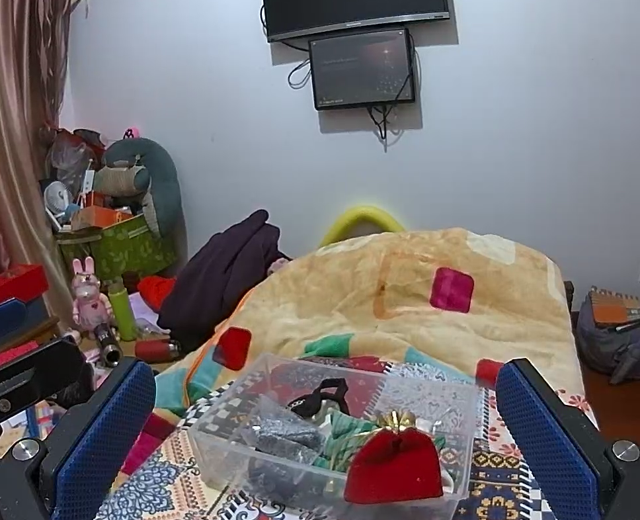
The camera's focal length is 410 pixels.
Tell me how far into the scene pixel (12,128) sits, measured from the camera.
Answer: ~149 cm.
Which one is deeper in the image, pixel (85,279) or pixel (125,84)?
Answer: Pixel (125,84).
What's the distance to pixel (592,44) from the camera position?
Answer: ~113 cm.
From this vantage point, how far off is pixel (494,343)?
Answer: ~68 cm.
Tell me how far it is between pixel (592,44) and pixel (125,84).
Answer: ~215 cm.
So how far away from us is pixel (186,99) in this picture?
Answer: ~174 cm.
